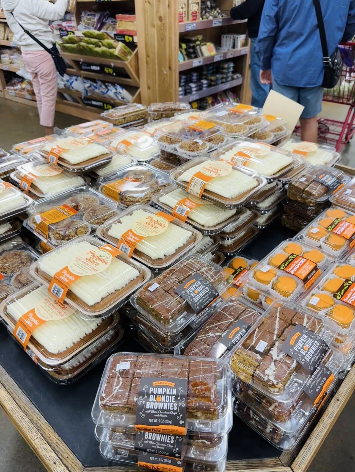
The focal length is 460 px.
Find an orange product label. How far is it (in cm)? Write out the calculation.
Position in the image: (81, 268)
Edges: (48, 291), (116, 248)
Apparent span = √((116 - 48)² + (291 - 248)²) = 80 px
True span ≈ 13.3 cm
Depth = focal length × true span / apparent span = 460 × 13.3 / 80 = 76.5 cm
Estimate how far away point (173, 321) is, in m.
0.713
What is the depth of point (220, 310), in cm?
75.8
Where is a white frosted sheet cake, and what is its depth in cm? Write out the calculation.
Position in the image: (89, 282)
Edges: (40, 257), (127, 284)
Apparent span = √((127 - 40)² + (284 - 257)²) = 91 px
True span ≈ 15.1 cm
Depth = focal length × true span / apparent span = 460 × 15.1 / 91 = 76.3 cm
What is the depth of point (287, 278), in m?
0.780
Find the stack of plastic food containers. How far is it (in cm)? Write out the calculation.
Position in the image: (284, 372)
Edges: (268, 440), (299, 306)
Apparent span = √((299 - 268)² + (440 - 306)²) = 138 px
True span ≈ 19.4 cm
Depth = focal length × true span / apparent span = 460 × 19.4 / 138 = 64.7 cm
